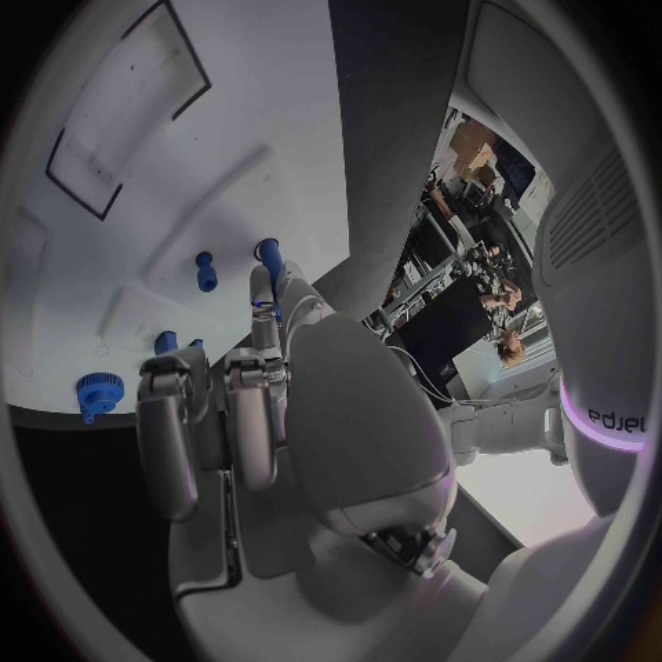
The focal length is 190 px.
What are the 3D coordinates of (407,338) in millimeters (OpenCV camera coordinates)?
(641, 47, 1390)

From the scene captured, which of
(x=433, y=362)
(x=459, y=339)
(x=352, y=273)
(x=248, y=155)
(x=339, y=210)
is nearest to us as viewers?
(x=248, y=155)

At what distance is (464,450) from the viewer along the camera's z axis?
0.310 meters

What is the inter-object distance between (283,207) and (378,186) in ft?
0.360

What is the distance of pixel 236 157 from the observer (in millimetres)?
79

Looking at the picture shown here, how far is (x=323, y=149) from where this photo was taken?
106 millimetres

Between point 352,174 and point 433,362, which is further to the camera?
point 433,362

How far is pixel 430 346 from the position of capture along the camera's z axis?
1.256 meters

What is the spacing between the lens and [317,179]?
125mm

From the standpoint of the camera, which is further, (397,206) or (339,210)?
(397,206)

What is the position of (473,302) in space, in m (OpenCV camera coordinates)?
(0.943, -0.146, 0.968)

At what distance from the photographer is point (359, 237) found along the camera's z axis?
0.232m

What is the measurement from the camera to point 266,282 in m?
0.127

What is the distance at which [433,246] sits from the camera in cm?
121.9

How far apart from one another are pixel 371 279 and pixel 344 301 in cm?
7.1

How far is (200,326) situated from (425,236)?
153.2 cm

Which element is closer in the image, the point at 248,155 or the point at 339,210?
the point at 248,155

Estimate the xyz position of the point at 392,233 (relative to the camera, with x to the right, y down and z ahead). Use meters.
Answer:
(0.106, -0.126, 0.274)

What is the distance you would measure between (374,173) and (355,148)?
4.0 centimetres

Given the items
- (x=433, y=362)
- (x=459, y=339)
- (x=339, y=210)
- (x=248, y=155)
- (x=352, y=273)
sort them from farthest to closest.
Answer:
(x=433, y=362) > (x=459, y=339) > (x=352, y=273) > (x=339, y=210) > (x=248, y=155)

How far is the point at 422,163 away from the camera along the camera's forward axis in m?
0.171

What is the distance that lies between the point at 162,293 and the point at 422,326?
56.87 inches

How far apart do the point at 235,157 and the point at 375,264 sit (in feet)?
0.963
